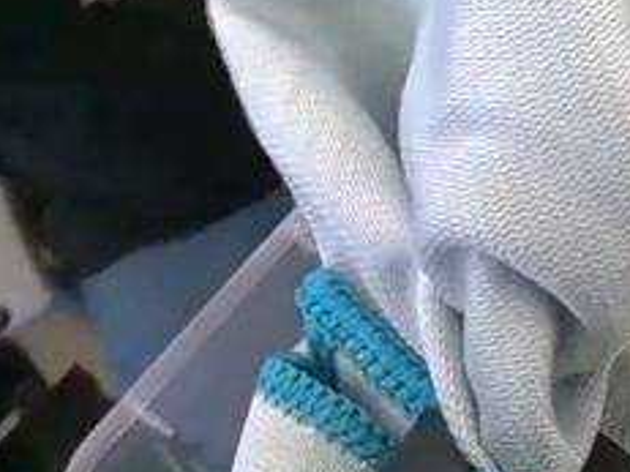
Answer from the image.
Operator: What's the depth to the bunched blue towel at (454, 110)?
Robot: Depth: 3.5 inches.
Operator: What's the depth to the point at (358, 233)?
Robot: Depth: 4.1 inches.
Operator: What's the depth to the point at (541, 339)?
Robot: Depth: 3.4 inches.
Operator: What's the depth to the point at (366, 96)?
Robot: Depth: 4.4 inches.
